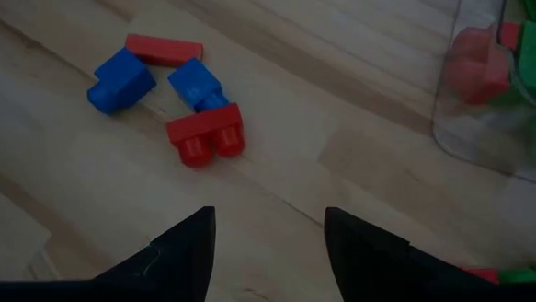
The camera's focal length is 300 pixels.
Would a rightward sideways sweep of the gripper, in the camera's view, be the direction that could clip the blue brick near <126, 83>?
no
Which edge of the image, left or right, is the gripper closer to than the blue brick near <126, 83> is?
right
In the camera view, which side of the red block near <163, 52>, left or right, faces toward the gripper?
right
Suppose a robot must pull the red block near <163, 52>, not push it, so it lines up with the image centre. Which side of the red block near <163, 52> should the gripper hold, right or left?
right
